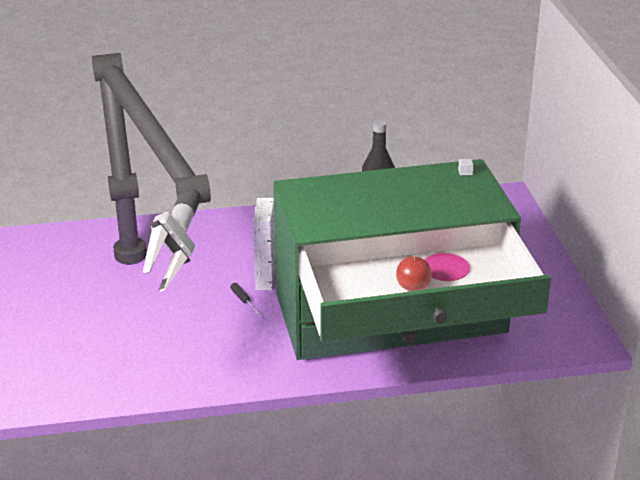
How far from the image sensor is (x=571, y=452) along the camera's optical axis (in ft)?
9.533

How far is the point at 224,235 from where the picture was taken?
112.94 inches

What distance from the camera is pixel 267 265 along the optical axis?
2.644 meters

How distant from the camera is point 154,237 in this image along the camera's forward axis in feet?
7.354

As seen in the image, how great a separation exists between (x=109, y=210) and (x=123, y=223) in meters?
1.577

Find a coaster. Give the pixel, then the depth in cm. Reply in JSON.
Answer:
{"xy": [448, 266], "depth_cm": 240.5}

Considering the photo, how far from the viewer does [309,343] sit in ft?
8.012

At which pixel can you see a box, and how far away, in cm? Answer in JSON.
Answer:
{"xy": [264, 243], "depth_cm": 261.3}

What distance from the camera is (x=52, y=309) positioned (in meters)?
2.622

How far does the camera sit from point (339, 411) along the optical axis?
11.060 feet

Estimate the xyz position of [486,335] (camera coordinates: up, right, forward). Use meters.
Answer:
(-0.199, 0.347, 2.527)

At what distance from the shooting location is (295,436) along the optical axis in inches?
129.37

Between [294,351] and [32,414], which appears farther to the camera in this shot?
[294,351]

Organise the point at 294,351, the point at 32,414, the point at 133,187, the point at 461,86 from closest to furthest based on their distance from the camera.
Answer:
1. the point at 32,414
2. the point at 294,351
3. the point at 133,187
4. the point at 461,86

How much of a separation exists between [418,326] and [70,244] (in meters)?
0.984

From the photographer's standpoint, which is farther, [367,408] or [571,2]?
[571,2]

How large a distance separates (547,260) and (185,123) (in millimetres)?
2351

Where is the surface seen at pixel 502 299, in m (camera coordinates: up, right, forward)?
(-0.110, 0.337, 2.243)

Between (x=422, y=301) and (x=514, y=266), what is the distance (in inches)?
11.36
